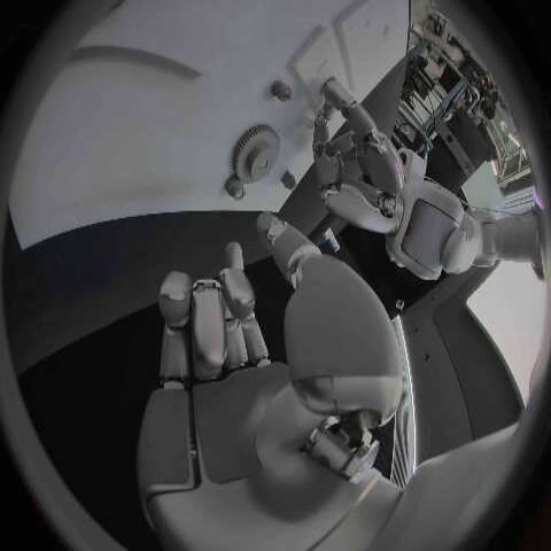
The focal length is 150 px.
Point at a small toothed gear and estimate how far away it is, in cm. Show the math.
Position in the image: (255, 154)
Edges: (235, 174), (276, 133)
Size in pixels = sqrt((276 - 235)^2 + (174 - 133)^2) = 58 px
Physical size ≈ 5.8 cm
Distance from the camera = focal length * physical size / size in pixels = 150 * 5.8 / 58 = 15.0 cm
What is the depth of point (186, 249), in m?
0.213
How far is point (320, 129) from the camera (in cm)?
16.2
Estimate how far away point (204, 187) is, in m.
0.152
